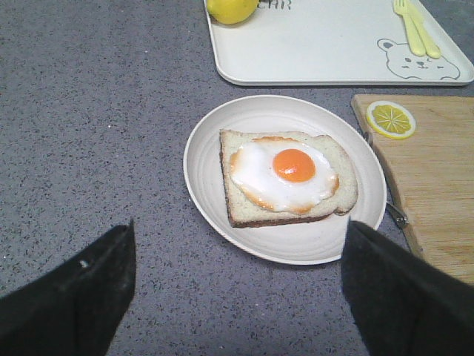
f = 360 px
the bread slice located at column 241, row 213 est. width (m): 0.134
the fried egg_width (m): 0.106
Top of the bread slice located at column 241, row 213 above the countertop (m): 0.021
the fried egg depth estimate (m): 0.346
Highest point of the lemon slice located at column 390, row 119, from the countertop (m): 0.019
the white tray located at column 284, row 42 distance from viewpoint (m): 0.517
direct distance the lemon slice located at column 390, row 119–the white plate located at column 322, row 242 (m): 0.184
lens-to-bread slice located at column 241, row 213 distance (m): 0.323
